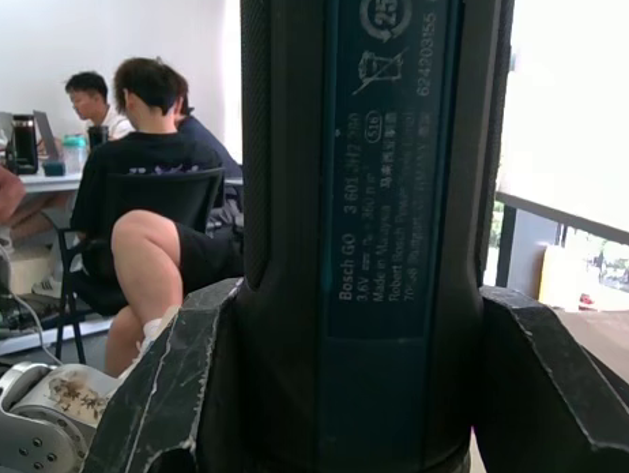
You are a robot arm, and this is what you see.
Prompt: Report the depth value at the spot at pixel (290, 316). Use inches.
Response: approx. 2.8 inches

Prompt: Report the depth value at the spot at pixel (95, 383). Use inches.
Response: approx. 13.0 inches

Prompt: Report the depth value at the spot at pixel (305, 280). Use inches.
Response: approx. 2.7 inches

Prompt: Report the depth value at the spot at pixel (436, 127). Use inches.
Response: approx. 2.5 inches

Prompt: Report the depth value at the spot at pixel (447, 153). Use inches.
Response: approx. 2.5 inches

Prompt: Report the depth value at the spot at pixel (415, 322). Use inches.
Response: approx. 2.7 inches

